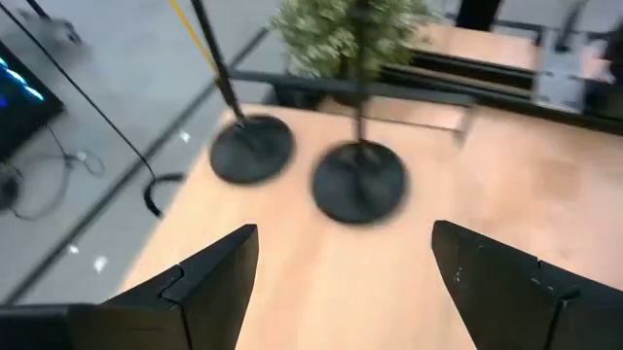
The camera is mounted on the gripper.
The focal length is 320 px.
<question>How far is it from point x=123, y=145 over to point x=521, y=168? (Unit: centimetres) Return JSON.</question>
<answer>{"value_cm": 187.2}</answer>
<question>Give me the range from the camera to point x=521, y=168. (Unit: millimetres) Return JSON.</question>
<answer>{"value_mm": 380}</answer>
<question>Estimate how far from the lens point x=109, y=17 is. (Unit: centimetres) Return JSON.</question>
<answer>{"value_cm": 254.1}</answer>
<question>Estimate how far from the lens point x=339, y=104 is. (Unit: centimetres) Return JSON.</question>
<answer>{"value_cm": 45.6}</answer>
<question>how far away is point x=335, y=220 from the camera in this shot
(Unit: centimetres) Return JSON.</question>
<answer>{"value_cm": 20.8}</answer>
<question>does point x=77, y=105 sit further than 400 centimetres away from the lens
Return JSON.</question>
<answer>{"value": false}</answer>
